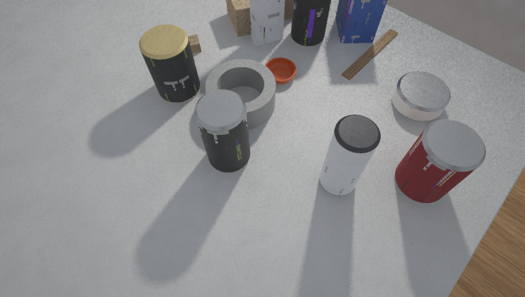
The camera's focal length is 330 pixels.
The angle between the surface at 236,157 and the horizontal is 90°.
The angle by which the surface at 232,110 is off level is 0°.
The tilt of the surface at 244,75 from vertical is 0°.
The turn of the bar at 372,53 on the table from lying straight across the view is 47°.
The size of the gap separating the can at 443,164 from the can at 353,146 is 58 millimeters.
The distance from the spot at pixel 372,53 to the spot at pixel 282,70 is 175 millimeters.
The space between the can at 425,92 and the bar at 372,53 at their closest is 70 millimeters.
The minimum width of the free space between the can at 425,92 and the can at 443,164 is 70 millimeters.
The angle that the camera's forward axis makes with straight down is 30°.
